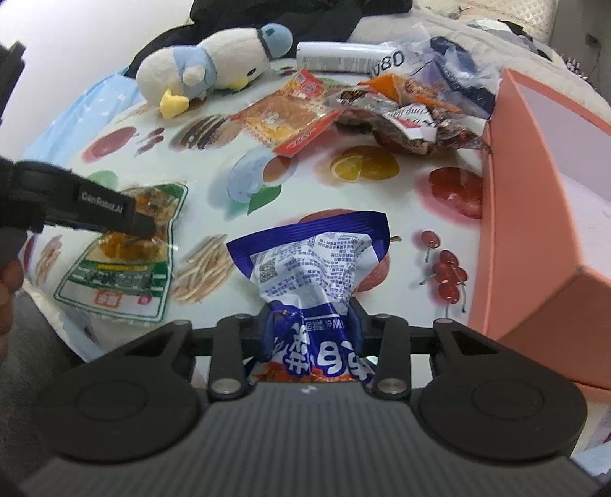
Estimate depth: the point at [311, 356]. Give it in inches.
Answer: Estimated at 4.2 inches.
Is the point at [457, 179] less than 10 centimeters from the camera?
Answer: No
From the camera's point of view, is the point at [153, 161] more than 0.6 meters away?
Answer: No
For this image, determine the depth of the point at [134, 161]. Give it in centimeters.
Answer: Maybe 31.5 centimeters.
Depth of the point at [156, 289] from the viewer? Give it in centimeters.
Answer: It's roughly 19.8 centimeters from the lens.
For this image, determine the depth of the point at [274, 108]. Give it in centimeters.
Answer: The depth is 36.1 centimeters.
